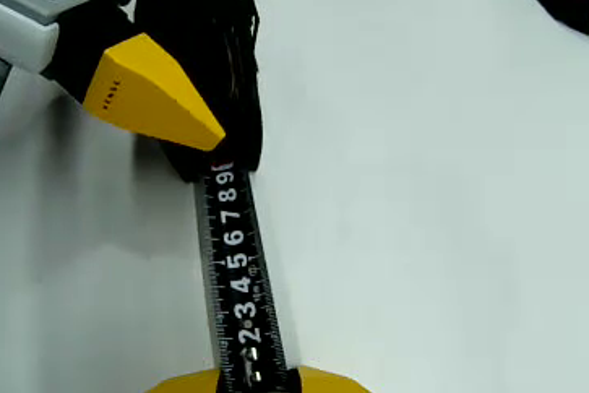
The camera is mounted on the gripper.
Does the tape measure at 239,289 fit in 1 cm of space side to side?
No
